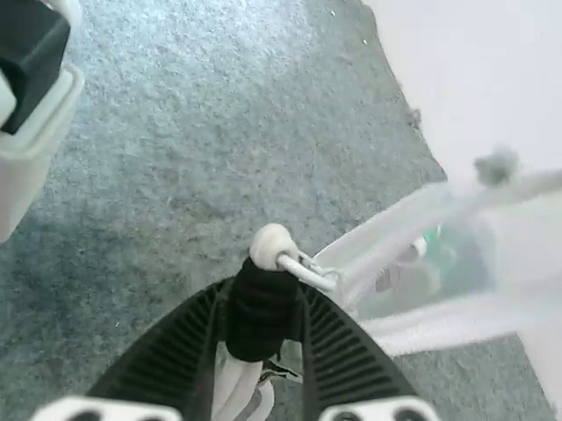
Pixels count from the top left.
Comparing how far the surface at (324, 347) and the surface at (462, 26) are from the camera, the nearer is the surface at (324, 347).
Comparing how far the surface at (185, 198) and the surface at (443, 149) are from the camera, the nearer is the surface at (185, 198).
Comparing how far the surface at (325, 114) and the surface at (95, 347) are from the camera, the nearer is the surface at (95, 347).
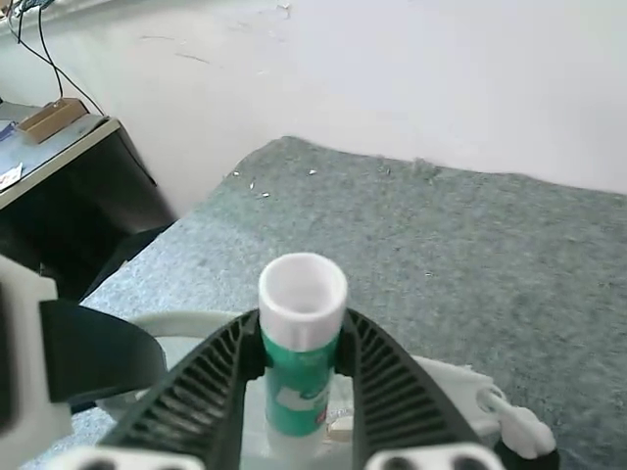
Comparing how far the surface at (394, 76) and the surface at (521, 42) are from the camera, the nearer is the surface at (521, 42).
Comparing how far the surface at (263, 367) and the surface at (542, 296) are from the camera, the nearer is the surface at (263, 367).
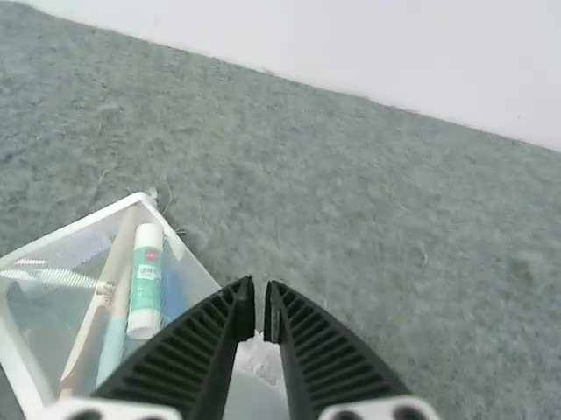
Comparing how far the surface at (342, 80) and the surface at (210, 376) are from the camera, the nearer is the surface at (210, 376).
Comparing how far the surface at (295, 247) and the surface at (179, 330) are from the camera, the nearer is the surface at (179, 330).
